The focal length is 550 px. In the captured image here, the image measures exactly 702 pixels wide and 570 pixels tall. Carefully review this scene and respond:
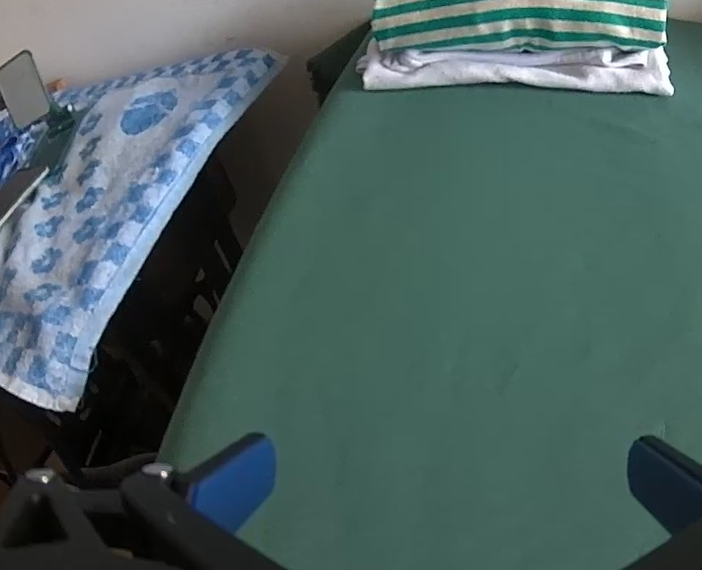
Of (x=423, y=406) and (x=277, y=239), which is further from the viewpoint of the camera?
(x=277, y=239)

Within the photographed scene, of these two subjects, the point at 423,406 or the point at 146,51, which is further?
the point at 146,51

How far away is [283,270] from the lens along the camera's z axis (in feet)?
1.091

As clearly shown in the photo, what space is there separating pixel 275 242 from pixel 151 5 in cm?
50.5

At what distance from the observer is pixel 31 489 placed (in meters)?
0.086

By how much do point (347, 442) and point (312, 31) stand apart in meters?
0.543

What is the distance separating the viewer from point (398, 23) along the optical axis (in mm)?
414

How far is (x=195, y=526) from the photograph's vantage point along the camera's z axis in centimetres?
7.9

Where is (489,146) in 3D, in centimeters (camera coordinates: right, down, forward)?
(9.6, -10.0, 37.2)

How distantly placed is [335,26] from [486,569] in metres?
0.609

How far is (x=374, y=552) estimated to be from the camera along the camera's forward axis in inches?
8.36

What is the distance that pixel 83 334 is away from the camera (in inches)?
14.35

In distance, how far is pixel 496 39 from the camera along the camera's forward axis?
0.396 metres

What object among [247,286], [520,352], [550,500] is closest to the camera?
[550,500]

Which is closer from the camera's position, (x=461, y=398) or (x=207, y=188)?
(x=461, y=398)

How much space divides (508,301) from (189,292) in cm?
47.4

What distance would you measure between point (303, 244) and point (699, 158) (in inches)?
11.08

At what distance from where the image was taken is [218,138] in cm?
52.0

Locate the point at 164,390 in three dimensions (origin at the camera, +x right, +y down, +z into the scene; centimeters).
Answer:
(-21.2, 11.3, 58.2)

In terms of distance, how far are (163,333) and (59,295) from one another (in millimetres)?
222

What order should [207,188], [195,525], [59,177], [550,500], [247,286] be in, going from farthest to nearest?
[207,188] > [59,177] > [247,286] > [550,500] > [195,525]

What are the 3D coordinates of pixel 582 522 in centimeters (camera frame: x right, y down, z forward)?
(9.3, 10.0, 19.8)

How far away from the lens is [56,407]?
1.160 ft
